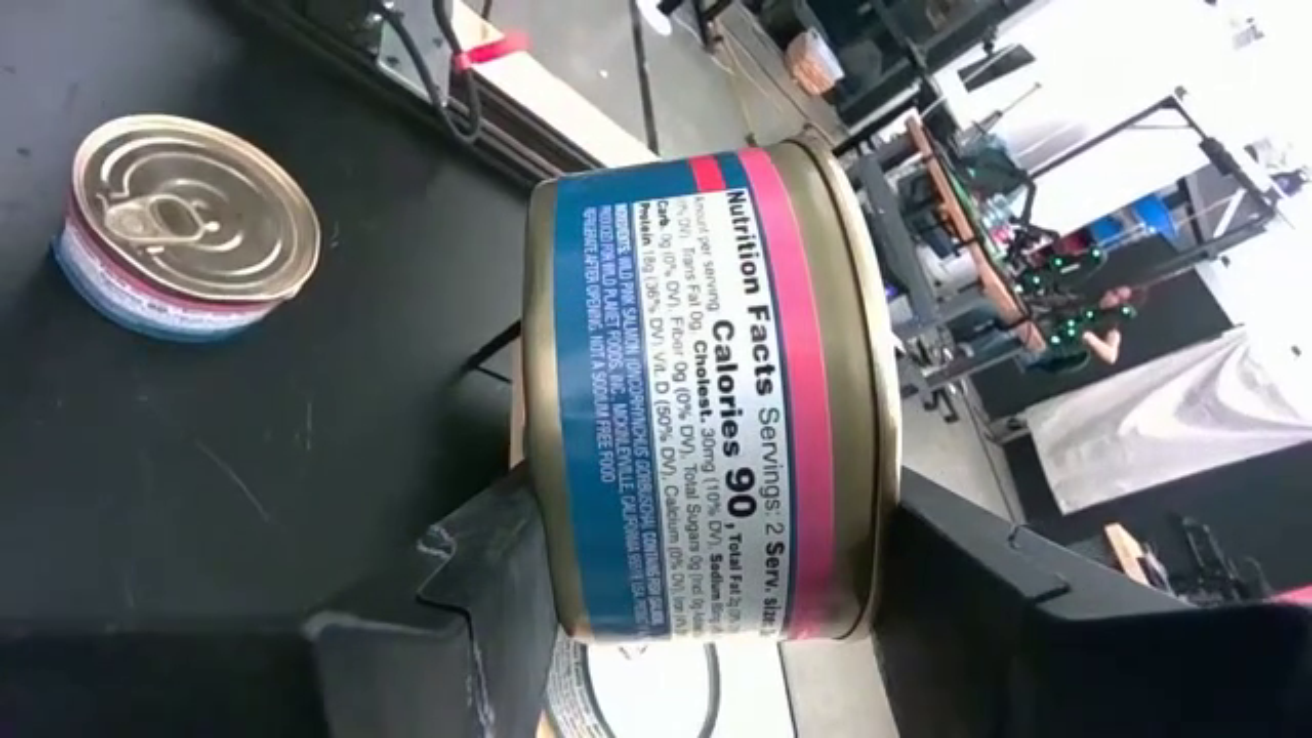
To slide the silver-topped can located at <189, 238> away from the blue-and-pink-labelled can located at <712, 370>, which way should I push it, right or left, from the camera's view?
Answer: Left.
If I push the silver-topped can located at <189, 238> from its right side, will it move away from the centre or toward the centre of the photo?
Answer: Away from the centre.
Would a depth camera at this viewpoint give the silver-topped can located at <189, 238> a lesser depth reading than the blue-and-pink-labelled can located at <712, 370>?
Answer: No.
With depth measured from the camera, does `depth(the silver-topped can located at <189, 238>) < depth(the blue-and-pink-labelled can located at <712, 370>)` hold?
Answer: No.
